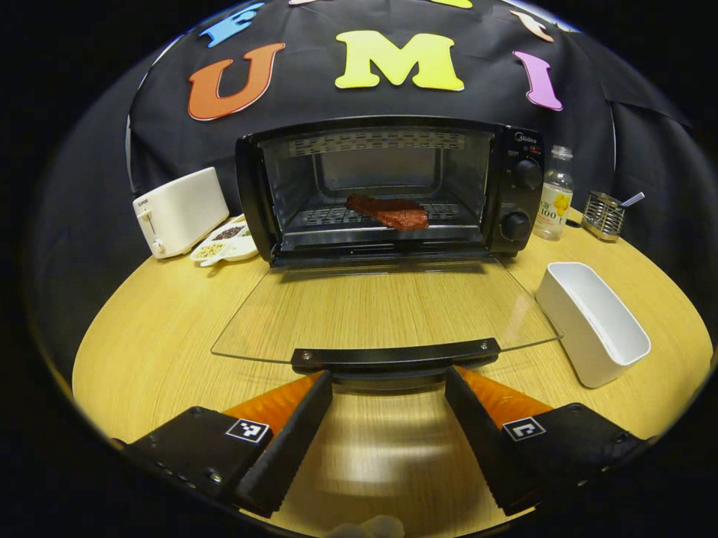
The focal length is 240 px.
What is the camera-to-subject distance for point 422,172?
424mm

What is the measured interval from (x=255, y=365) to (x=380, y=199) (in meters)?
0.270

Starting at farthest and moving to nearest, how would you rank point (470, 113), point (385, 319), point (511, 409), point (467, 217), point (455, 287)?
point (470, 113) → point (467, 217) → point (455, 287) → point (385, 319) → point (511, 409)

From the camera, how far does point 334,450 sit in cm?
11.8

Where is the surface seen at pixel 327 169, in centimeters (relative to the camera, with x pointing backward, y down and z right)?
(-44.8, -23.0, -7.0)

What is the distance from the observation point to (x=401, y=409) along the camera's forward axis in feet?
0.470

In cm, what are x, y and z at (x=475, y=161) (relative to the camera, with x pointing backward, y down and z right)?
(-24.7, -15.6, 14.1)

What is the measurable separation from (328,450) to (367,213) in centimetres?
28.3

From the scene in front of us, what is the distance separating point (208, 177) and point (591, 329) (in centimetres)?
72.4

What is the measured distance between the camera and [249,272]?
331 millimetres

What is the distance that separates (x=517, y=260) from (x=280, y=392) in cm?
33.3

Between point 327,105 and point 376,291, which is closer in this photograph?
point 376,291

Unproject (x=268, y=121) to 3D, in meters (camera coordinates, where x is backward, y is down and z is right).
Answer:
(-0.497, -0.449, -0.262)

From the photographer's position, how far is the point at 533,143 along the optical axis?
175mm

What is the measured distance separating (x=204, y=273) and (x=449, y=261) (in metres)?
0.379

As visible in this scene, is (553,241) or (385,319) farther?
(553,241)

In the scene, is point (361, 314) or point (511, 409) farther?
point (361, 314)

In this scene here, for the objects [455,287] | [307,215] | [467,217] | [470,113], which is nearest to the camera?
[455,287]

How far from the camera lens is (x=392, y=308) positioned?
9.45 inches

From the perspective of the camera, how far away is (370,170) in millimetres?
446

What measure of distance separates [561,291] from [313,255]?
0.918ft

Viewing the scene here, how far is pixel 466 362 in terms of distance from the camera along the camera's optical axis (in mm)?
137

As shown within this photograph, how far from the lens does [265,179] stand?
25.0 centimetres
